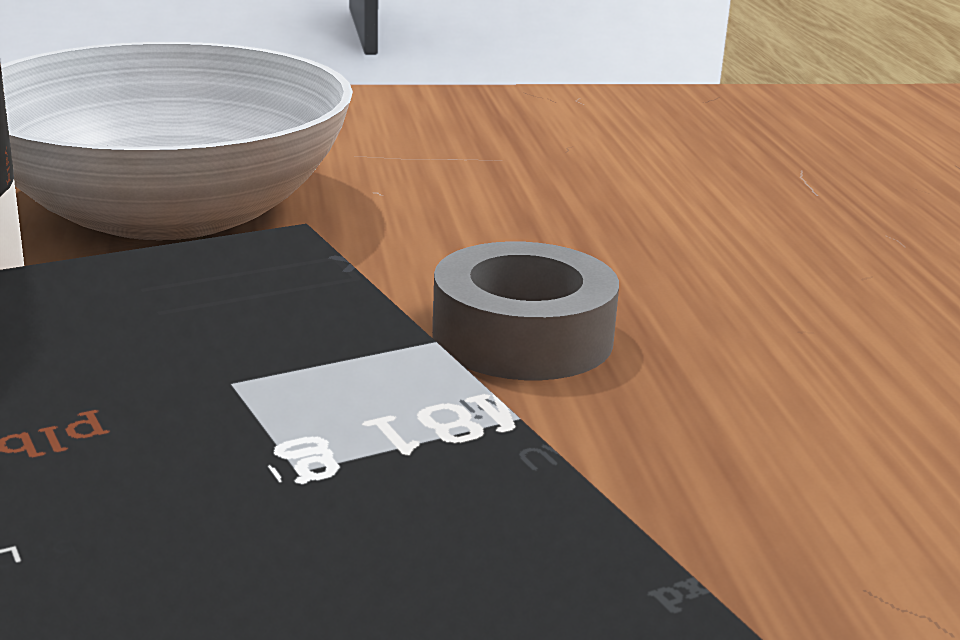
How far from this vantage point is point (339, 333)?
0.984 feet

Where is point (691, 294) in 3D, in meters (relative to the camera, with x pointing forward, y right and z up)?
(0.408, 0.066, 0.008)

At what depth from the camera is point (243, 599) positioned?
212 millimetres

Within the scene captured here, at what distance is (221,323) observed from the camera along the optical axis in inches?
11.89

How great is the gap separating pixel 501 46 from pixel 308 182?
9.459 ft

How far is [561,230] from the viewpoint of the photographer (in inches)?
17.77

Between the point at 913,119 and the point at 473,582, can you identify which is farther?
the point at 913,119

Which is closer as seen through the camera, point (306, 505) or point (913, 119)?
point (306, 505)

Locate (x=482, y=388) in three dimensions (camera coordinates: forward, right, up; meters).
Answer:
(0.279, 0.001, -0.015)

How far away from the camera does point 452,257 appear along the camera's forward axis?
37.7 cm

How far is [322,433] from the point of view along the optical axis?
26.0 cm

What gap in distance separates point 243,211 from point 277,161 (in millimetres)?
24

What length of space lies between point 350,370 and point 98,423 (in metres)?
0.06

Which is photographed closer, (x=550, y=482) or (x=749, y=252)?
(x=550, y=482)

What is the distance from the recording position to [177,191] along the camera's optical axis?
391mm

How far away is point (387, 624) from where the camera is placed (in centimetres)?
20.8

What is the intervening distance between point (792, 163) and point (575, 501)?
32.2cm
